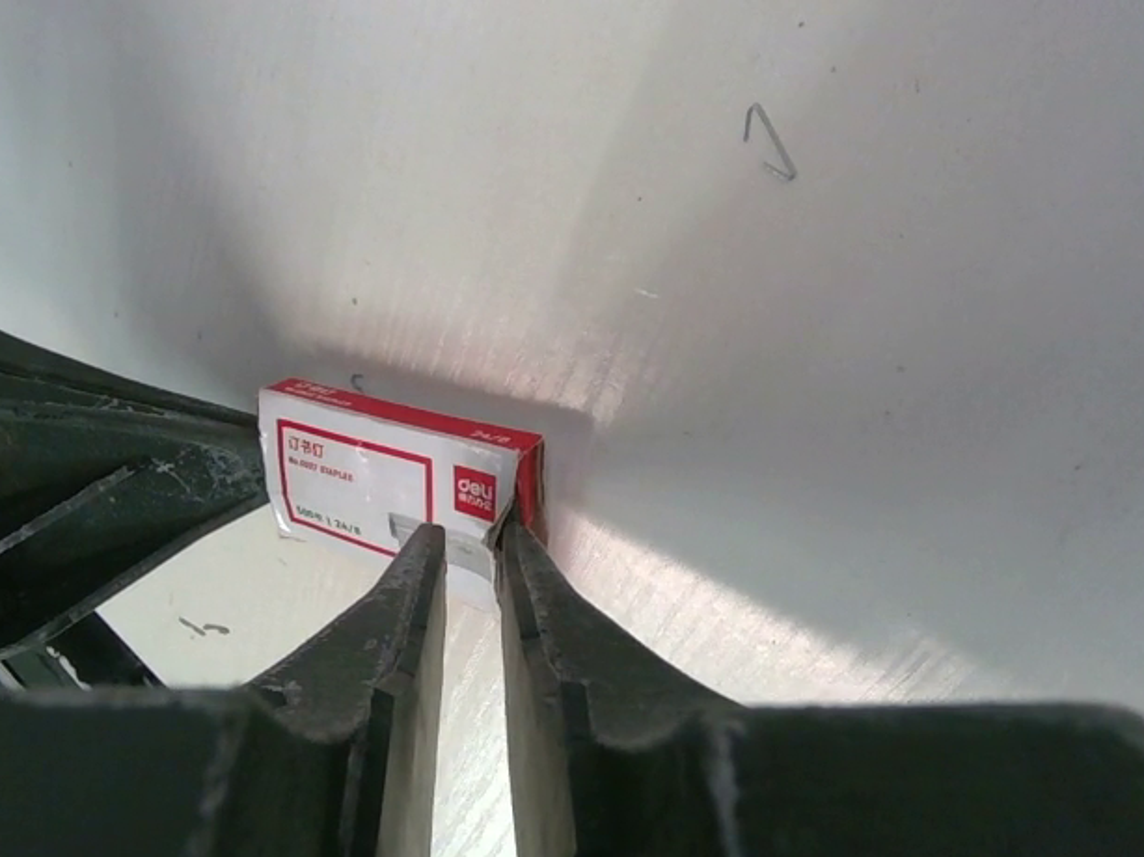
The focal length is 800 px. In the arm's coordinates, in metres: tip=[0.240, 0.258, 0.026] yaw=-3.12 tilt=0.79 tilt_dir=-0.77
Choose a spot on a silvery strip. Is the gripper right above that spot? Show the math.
Silvery strip: at (464, 543)
Where the gripper would land: (530, 502)
Error right in the image ≈ -0.007 m
Error up in the image ≈ -0.007 m
Image right, in the arm's axes = (cos(yaw), sin(yaw)) = (cos(-3.12), sin(-3.12)) = (-1.000, -0.022)
Image up, in the arm's axes = (-sin(yaw), cos(yaw)) = (0.022, -1.000)
Move = error right * image right + error up * image up = -0.007 * (-1.000, -0.022) + (-0.007) * (0.022, -1.000) = (0.007, 0.007) m
Target = tip + move = (0.240, 0.258) + (0.007, 0.007) = (0.247, 0.265) m
Length of the move = sqrt(0.007^2 + 0.007^2) = 0.010 m
Lined up (within 0.02 m)? 0.010 < 0.02, so yes
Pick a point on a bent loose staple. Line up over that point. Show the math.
Bent loose staple: at (772, 140)
Where the gripper would land: (530, 502)
Error right in the image ≈ 0.041 m
Error up in the image ≈ 0.070 m
Image right, in the arm's axes = (cos(yaw), sin(yaw)) = (cos(-3.12), sin(-3.12)) = (-1.000, -0.022)
Image up, in the arm's axes = (-sin(yaw), cos(yaw)) = (0.022, -1.000)
Move = error right * image right + error up * image up = 0.041 * (-1.000, -0.022) + 0.070 * (0.022, -1.000) = (-0.039, -0.071) m
Target = tip + move = (0.240, 0.258) + (-0.039, -0.071) = (0.201, 0.187) m
Length of the move = sqrt((-0.039)^2 + (-0.071)^2) = 0.081 m
Lined up before moving (within 0.02 m)? 0.081 >= 0.02, so no
